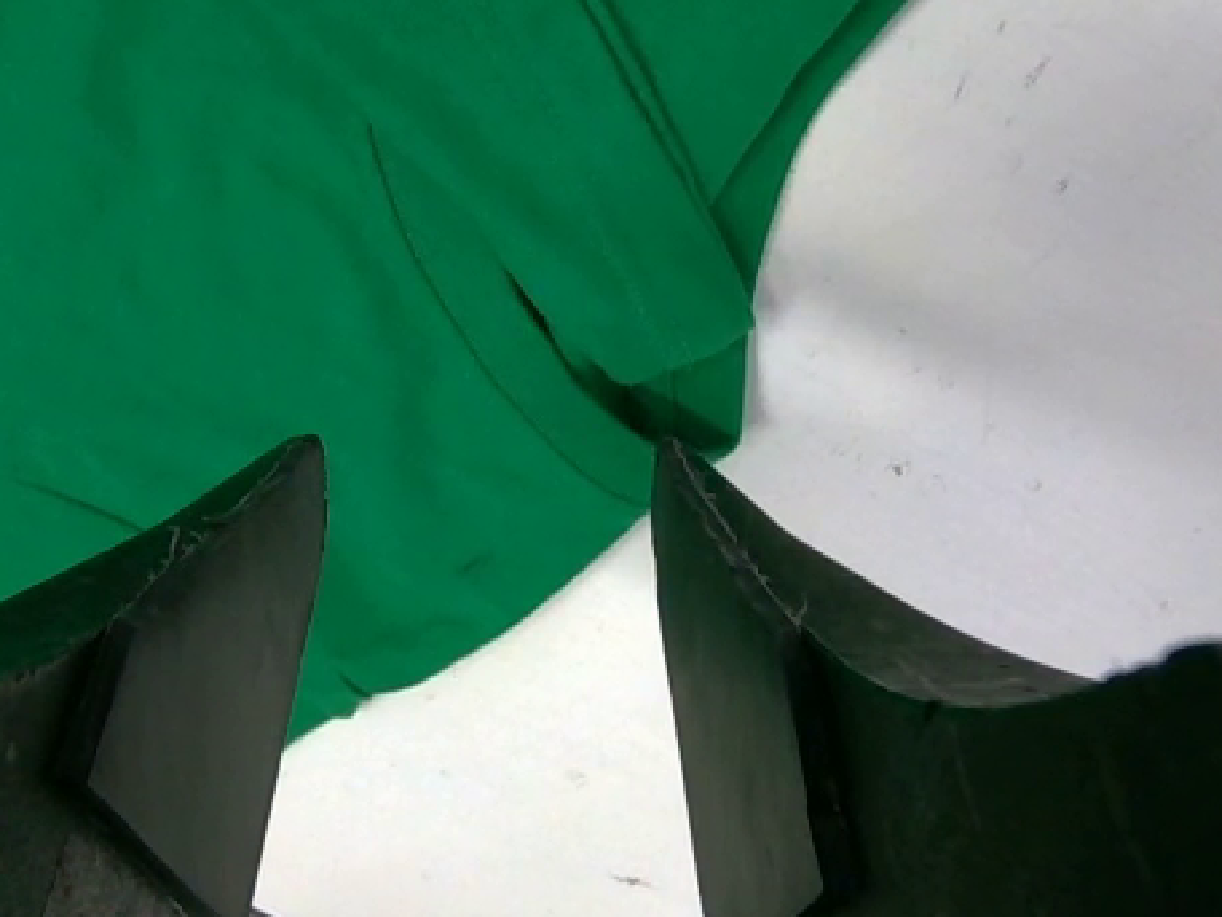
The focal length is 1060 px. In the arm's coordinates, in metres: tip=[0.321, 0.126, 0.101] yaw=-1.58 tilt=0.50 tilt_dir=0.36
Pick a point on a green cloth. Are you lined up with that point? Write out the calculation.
Green cloth: pixel (164, 84)
Where the gripper would land: (579, 265)
Gap right in the image ≈ -0.093 m
Gap up in the image ≈ 0.035 m
Image right, in the arm's axes = (cos(yaw), sin(yaw)) = (cos(-1.58), sin(-1.58)) = (-0.009, -1.000)
Image up, in the arm's axes = (-sin(yaw), cos(yaw)) = (1.000, -0.009)
Move = gap right × image right + gap up × image up = -0.093 × (-0.009, -1.000) + 0.035 × (1.000, -0.009) = (0.036, 0.093) m
Goal = tip + move = (0.321, 0.126) + (0.036, 0.093) = (0.357, 0.219) m
Distance to move = √(0.036² + 0.093²) = 0.100 m
Lined up (within 0.02 m)? 0.100 ≥ 0.02, so no
